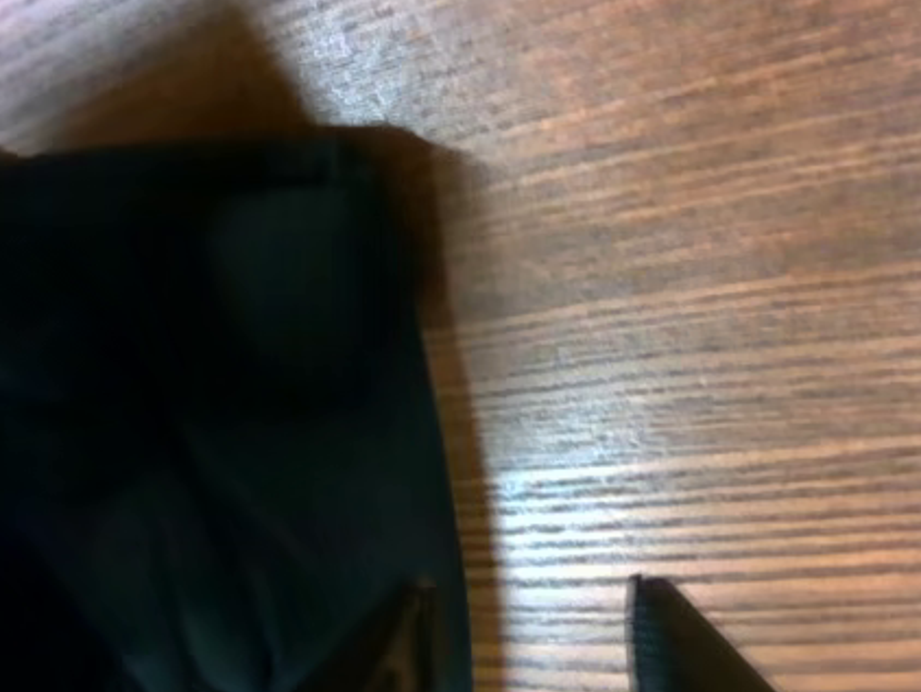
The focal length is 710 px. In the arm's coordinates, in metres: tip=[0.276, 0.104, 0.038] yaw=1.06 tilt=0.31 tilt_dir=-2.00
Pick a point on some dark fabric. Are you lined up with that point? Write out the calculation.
Dark fabric: at (145, 428)
Spot straight below the gripper: (614, 417)
Offset right in the image: about -0.108 m
Offset up in the image: about -0.017 m
Image right, in the arm's axes = (cos(yaw), sin(yaw)) = (cos(1.06), sin(1.06)) = (0.489, 0.872)
Image up, in the arm's axes = (-sin(yaw), cos(yaw)) = (-0.872, 0.489)
Move = offset right * image right + offset up * image up = -0.108 * (0.489, 0.872) + (-0.017) * (-0.872, 0.489) = (-0.038, -0.102) m
Goal = tip + move = (0.276, 0.104) + (-0.038, -0.102) = (0.238, 0.002) m
Length of the move = sqrt((-0.038)^2 + (-0.102)^2) = 0.109 m
Lined up (within 0.02 m)? 0.109 >= 0.02, so no
